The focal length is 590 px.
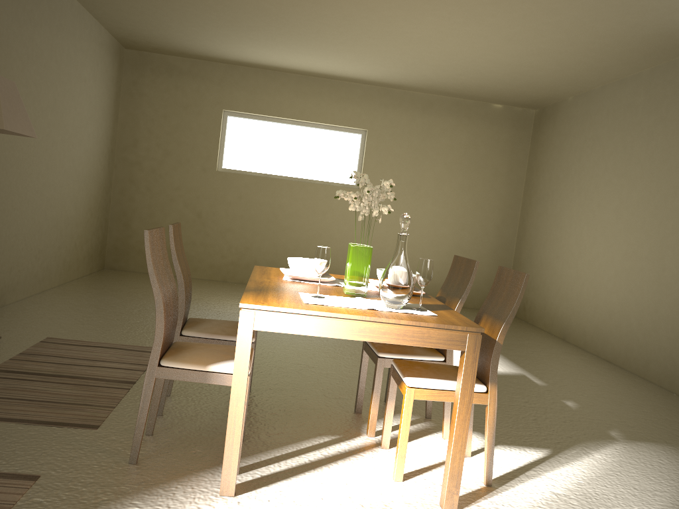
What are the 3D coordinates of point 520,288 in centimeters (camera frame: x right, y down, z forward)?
(83, 16, 270)

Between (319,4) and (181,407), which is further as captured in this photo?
(319,4)

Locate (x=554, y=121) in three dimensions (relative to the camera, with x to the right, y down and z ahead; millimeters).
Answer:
(2876, -1782, 7883)

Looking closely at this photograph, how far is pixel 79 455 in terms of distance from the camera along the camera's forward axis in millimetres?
2565

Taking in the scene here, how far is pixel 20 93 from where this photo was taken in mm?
5012

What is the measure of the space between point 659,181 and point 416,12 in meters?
2.77

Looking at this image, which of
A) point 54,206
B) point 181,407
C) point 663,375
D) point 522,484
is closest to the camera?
point 522,484

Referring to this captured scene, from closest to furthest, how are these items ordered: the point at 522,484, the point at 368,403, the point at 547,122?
the point at 522,484, the point at 368,403, the point at 547,122

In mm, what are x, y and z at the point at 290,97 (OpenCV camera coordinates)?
(-686, -2186, 8162)

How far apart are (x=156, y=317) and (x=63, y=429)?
85cm

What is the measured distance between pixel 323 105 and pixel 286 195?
4.47 ft

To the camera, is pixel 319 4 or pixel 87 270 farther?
pixel 87 270

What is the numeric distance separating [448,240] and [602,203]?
98.3 inches

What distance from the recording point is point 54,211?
606cm

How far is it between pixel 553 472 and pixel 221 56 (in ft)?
21.2

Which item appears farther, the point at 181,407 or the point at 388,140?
the point at 388,140

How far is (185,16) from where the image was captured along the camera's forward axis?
20.1 feet

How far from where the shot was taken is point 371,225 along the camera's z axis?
8438mm

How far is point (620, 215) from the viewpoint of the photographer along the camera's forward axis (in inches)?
240

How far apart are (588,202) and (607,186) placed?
0.38m

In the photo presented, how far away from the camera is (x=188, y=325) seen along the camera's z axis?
3202 mm

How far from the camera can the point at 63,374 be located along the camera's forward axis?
141 inches

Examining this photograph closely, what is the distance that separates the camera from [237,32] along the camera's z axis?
6.47m
